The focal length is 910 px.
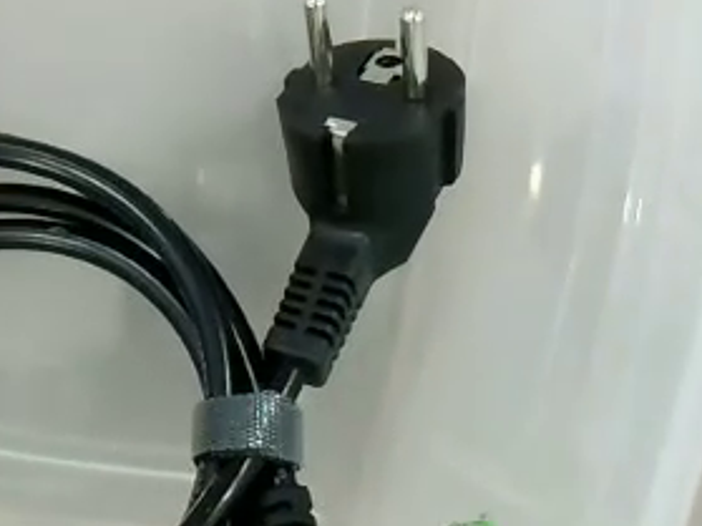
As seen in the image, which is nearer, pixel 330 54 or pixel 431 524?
pixel 330 54

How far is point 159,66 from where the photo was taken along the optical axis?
202 millimetres

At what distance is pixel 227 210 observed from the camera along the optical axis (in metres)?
0.21

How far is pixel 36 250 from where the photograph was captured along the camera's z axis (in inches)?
7.52

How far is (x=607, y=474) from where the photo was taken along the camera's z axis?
24.5 cm

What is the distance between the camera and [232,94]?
0.21 meters

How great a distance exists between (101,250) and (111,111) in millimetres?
38

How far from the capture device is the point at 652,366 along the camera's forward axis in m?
0.24

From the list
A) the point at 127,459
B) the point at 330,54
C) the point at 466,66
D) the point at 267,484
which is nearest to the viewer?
the point at 267,484

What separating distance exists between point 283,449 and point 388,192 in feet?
0.17

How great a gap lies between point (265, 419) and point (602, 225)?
12.1cm

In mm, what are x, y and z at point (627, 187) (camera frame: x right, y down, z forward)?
(74, -20, 236)

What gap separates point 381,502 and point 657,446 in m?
0.08

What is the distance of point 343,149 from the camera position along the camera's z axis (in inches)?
6.53

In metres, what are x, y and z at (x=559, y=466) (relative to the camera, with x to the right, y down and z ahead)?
(0.058, 0.054, 0.242)

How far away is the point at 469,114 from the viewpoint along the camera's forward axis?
0.736 feet

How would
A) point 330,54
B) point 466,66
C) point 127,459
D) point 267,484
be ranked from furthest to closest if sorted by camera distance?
point 466,66 > point 127,459 > point 330,54 > point 267,484

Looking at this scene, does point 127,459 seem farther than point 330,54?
Yes

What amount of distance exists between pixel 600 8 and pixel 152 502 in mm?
167

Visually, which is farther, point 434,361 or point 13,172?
point 434,361

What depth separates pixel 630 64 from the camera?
23.2cm

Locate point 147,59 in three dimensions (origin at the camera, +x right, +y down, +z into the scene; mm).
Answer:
(-45, -47, 201)

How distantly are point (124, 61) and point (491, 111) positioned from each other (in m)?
0.09
